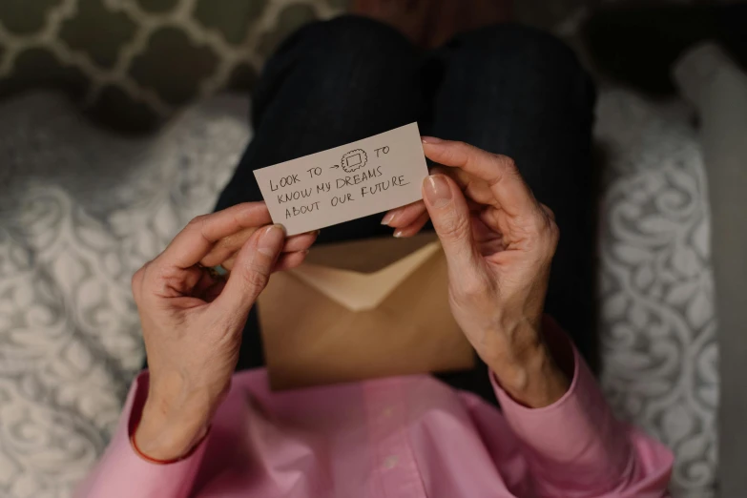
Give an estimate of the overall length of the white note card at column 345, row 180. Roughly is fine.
approx. 4 inches
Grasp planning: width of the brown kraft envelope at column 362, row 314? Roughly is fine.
approx. 6 inches
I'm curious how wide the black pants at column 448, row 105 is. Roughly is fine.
approx. 14 inches
